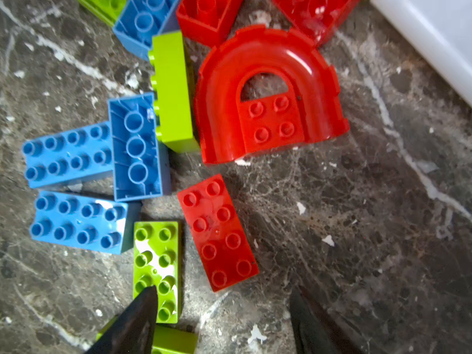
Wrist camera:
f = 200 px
[request] Would moving the lime green brick at [156, 235] a bit to the left, as the camera sees it, bring it sideways closer to the red arch at [300, 117]?
[A] no
[B] yes
[reply] A
[request] If the image were mirrored left-to-right, which side would the lime green brick at [156, 235] be on relative to the red arch at [300, 117], right or left?
[A] right
[B] left
[reply] A
[request] Plotting raw top-origin pixel (x, y) centers on a standard y-up chart, which point sits nearer the chart's top, the red arch at [300, 117] or the lime green brick at [156, 235]?
[A] the red arch
[B] the lime green brick
[reply] B
